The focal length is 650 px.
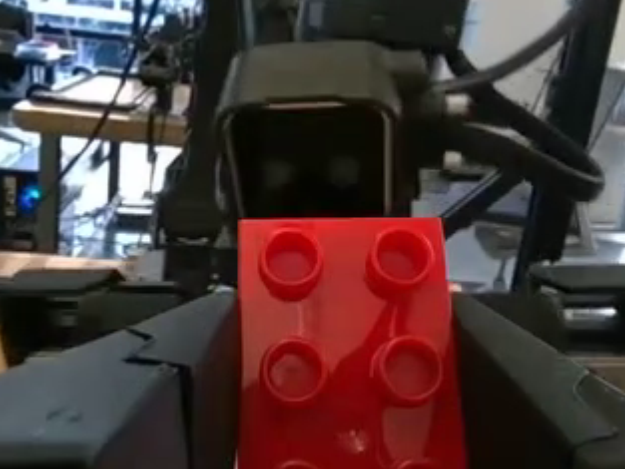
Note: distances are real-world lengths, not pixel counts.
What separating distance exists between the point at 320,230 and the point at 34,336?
125 millimetres

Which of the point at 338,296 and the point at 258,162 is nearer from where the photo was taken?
the point at 338,296

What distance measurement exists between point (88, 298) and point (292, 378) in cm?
10.8

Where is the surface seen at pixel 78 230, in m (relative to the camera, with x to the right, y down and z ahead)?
(-0.953, -0.017, 2.582)

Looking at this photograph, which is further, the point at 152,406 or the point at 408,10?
the point at 408,10

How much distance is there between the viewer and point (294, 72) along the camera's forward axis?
0.17 meters

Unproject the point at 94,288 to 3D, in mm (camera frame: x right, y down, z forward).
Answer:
(-64, 16, 187)

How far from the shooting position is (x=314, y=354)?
0.300 ft

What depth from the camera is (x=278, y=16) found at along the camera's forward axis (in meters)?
0.35

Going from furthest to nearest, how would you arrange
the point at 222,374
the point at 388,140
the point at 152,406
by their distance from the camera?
the point at 388,140, the point at 222,374, the point at 152,406

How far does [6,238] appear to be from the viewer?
242.2 cm

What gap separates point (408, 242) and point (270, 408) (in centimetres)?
3.1

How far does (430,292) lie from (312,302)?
0.68 inches

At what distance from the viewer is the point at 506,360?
0.264ft

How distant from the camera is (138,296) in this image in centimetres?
18.4

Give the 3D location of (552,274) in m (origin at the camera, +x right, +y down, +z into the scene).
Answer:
(0.065, 0.011, 0.179)

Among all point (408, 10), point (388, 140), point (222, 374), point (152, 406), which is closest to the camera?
point (152, 406)

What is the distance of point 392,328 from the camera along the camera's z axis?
9.5 centimetres

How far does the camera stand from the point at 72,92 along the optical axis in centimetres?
205.3

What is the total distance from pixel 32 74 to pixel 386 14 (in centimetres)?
375.5

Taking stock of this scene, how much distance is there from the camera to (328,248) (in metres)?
0.10

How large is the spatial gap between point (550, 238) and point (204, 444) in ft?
2.24
